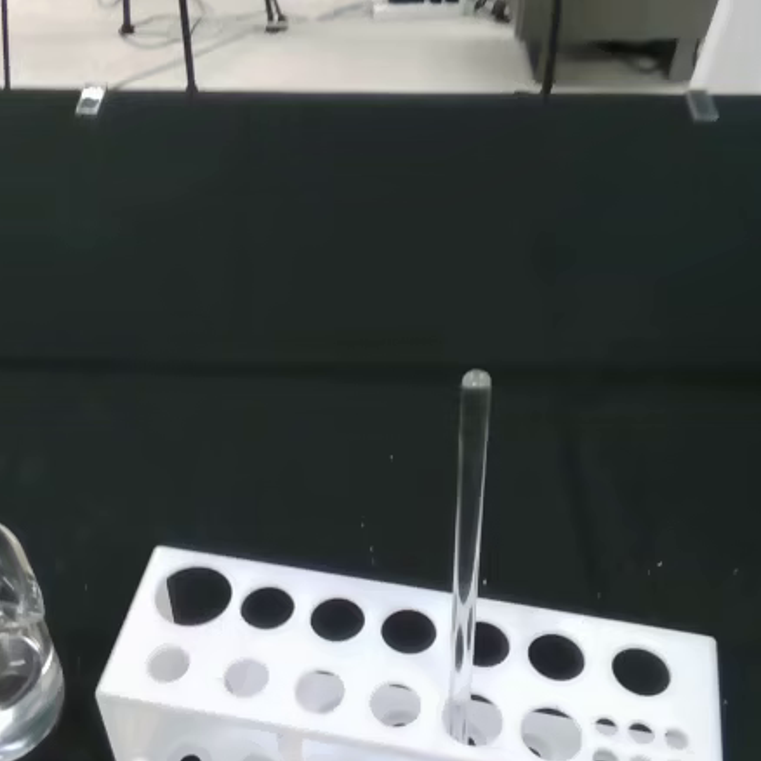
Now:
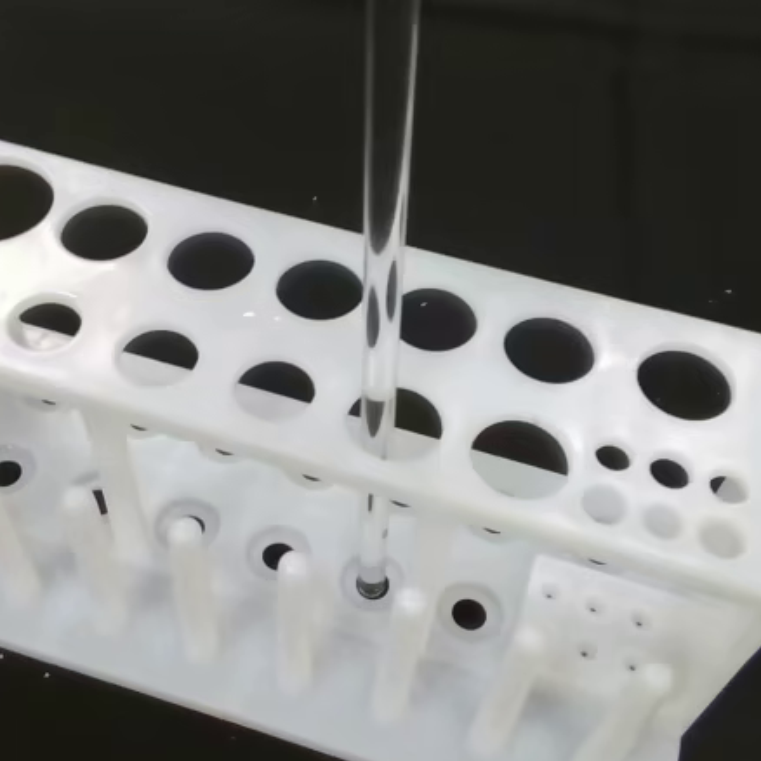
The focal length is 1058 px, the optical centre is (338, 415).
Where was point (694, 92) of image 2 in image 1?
[615, 411]
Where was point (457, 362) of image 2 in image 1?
[502, 672]
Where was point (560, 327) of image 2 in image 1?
[560, 640]
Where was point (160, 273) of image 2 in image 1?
[308, 632]
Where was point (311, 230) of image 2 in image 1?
[397, 590]
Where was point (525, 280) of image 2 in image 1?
[533, 610]
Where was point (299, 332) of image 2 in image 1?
[402, 662]
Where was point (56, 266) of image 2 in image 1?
[244, 636]
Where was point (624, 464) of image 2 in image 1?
[613, 730]
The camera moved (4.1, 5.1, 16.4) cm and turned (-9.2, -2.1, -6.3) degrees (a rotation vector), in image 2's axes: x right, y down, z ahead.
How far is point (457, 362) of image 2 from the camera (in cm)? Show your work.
Same point in image 1: (502, 672)
Lens distortion: small
Corrected for the turn = (502, 672) rotated by (9.2, 2.1, 6.3) degrees = (518, 517)
Shift in y = 517 - 362 = 155 px
Pixels from centre = 517 - 415 = 102 px
Depth = (focal length × move down - pixels from centre × move ahead) / shift = (1058 × 5.1 - 102 × 16.4) / 155 = (5395.8 - 1672.8) / 155 = 3723 / 155 = 24.0 cm
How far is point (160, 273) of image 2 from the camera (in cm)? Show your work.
Same point in image 1: (308, 632)
Lens distortion: small
Corrected for the turn = (308, 632) rotated by (9.2, 2.1, 6.3) degrees = (333, 457)
Shift in y = 457 - 273 = 184 px
Pixels from centre = 457 - 415 = 42 px
Depth = (focal length × move down - pixels from centre × move ahead) / shift = (1058 × 5.1 - 42 × 16.4) / 184 = (5395.8 - 688.8) / 184 = 4707 / 184 = 25.6 cm
